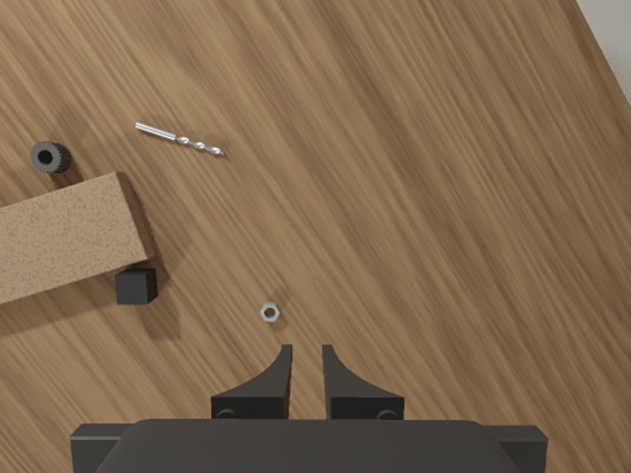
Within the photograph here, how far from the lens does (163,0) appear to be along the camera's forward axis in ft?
1.23

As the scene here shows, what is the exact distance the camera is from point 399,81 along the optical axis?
0.39 meters

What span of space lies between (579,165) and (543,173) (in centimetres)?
3.3

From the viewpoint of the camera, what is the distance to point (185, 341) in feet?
1.36

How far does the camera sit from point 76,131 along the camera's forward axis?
38.8 cm

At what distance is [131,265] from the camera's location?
0.41 m

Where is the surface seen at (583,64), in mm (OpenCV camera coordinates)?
(232, -149, 394)

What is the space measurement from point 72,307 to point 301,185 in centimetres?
24.7

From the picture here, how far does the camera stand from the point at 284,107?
39.1cm

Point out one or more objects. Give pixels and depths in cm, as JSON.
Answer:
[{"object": "nut", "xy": [270, 306], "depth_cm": 40.5}, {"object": "box", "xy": [41, 243], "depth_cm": 37.9}, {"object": "gear", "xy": [44, 161], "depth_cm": 38.0}, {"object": "block", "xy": [136, 286], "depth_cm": 38.0}]

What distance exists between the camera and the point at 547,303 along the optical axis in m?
0.42

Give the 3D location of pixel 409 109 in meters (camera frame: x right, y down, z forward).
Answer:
(0.083, -0.112, 0.394)

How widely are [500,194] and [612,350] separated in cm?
19.3

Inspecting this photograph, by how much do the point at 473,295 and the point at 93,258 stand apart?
35.0 cm

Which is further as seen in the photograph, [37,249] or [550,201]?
[550,201]

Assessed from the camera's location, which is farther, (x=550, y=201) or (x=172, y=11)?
(x=550, y=201)

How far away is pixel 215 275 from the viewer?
40.9 cm
